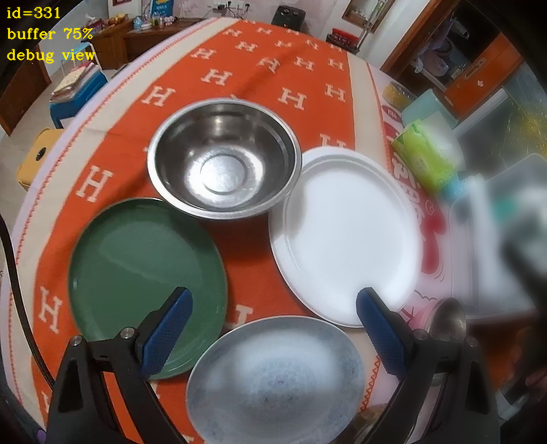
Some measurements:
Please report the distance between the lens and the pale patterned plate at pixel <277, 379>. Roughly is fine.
Roughly 19cm.
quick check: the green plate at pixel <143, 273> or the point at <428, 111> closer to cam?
The green plate at pixel <143, 273>.
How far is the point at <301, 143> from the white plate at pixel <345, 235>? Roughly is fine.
Roughly 15cm.
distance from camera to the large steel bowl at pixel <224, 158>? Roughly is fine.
Roughly 24cm.
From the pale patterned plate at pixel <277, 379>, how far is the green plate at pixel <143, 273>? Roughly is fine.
Roughly 18cm.
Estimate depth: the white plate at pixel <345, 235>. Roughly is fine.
Roughly 26cm.
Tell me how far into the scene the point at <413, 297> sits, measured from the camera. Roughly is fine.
Roughly 26cm.
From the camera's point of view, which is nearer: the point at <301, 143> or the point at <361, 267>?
The point at <361, 267>.
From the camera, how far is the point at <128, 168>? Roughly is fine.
Roughly 23cm.
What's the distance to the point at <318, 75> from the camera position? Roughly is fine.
Roughly 38cm.
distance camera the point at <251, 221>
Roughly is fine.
Roughly 24cm.
